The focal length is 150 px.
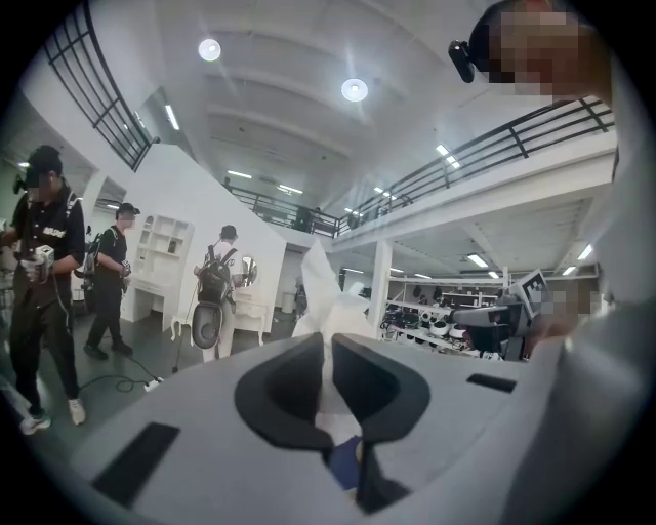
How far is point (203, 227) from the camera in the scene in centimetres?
247.9

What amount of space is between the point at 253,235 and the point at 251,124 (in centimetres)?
453.4

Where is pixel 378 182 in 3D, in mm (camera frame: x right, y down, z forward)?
(2283, -3359, 6062)

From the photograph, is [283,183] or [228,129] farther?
[283,183]

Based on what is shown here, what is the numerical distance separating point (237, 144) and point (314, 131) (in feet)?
10.479

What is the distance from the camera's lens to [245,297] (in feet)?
8.892

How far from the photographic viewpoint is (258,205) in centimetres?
465.9

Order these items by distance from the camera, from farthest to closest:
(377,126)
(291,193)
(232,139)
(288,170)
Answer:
(291,193) > (288,170) > (232,139) > (377,126)

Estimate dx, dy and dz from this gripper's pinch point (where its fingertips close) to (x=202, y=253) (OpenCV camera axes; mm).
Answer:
(-2341, -165, 2359)

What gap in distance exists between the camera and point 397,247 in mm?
3855

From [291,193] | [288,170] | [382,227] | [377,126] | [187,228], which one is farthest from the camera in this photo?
[291,193]

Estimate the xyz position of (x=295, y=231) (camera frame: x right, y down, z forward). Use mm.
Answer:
(-961, -912, 4832)

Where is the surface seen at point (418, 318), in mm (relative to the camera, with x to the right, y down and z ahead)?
(1642, 1040, 2394)

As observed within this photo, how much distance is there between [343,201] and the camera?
7.827 meters

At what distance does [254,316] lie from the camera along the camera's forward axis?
8.126ft

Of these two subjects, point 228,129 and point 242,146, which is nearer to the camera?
point 228,129

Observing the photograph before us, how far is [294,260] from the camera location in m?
5.712

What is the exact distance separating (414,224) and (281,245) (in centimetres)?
263.8

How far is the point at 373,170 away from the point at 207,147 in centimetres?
676.8

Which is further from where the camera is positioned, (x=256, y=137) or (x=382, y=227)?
(x=256, y=137)

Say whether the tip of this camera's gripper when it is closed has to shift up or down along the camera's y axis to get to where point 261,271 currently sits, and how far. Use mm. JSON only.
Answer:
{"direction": "down", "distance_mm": 181}

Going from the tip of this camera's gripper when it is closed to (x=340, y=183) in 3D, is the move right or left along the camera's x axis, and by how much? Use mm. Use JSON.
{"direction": "right", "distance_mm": 675}

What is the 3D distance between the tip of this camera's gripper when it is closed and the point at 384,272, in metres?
3.095

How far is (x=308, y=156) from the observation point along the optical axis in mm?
5412

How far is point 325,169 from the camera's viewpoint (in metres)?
5.978

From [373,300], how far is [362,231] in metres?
1.772

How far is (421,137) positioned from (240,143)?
6.592 meters
